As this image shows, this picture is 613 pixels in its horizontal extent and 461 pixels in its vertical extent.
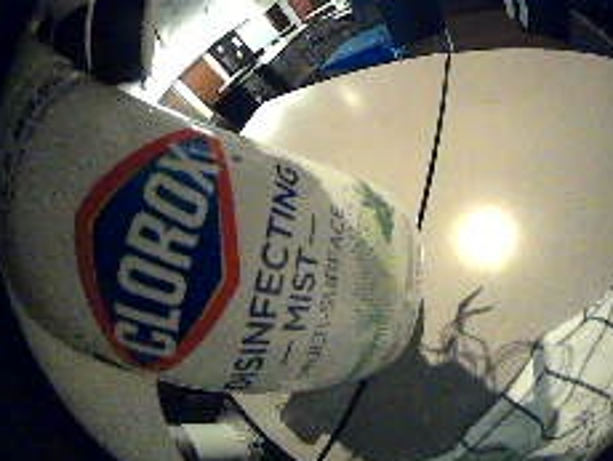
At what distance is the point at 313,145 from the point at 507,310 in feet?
1.534

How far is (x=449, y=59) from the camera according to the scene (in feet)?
0.919

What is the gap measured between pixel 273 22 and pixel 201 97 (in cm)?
254.3

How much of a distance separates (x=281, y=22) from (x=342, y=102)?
17.992 feet

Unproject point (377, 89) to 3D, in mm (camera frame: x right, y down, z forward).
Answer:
(160, -341, 386)

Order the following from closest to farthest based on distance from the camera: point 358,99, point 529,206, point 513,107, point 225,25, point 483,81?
1. point 529,206
2. point 513,107
3. point 483,81
4. point 358,99
5. point 225,25

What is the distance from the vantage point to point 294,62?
8.709 feet

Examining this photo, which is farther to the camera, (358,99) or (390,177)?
(358,99)

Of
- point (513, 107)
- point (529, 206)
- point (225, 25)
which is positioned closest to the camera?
point (529, 206)

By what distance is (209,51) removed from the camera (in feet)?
11.450

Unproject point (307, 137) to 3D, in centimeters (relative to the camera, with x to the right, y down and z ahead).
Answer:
(-0.4, -23.5, 48.0)

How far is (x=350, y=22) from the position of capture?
97.83 inches

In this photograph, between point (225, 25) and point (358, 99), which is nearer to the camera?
point (358, 99)

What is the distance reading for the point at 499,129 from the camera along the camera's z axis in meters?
0.176

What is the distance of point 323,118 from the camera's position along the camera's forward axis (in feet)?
1.555

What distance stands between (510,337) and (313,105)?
0.690 meters

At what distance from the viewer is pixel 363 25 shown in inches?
61.01

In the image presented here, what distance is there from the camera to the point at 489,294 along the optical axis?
0.151 m

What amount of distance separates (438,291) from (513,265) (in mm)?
88

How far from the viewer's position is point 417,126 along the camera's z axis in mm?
276

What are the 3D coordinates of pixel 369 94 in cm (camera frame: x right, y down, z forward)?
(14.1, -32.9, 39.7)

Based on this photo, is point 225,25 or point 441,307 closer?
point 441,307

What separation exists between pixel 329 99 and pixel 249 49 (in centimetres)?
528.5
